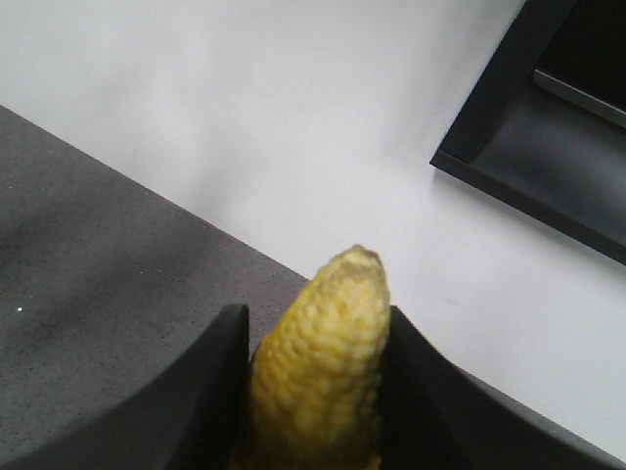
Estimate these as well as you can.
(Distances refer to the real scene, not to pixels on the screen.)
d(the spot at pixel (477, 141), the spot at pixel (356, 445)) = 44 cm
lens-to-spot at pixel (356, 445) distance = 10 cm
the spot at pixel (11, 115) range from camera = 84 cm
